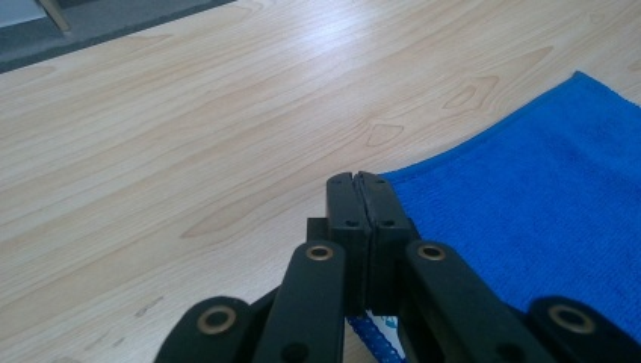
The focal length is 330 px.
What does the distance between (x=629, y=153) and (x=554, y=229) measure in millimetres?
94

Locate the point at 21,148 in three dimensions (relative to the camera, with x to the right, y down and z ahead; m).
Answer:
(-0.185, -0.020, 0.202)

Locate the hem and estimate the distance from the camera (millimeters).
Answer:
[425,164], 211 millimeters

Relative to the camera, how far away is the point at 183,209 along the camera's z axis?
0.188m

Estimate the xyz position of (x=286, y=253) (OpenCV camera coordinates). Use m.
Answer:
(-0.018, 0.040, 0.179)

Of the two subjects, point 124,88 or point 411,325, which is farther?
point 124,88

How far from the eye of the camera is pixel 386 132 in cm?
22.4

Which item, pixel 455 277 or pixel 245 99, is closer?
pixel 455 277

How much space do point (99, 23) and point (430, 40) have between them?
50.90 inches

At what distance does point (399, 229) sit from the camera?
0.081 metres

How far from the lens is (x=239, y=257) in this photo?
0.176 meters

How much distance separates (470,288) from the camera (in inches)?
2.43

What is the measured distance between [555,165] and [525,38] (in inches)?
5.34

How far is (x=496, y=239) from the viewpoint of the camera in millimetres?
187

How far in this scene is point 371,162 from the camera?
0.211 m

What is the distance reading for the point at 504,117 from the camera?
0.237 metres

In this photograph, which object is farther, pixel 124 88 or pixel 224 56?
pixel 224 56

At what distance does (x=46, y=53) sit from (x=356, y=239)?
1.382m
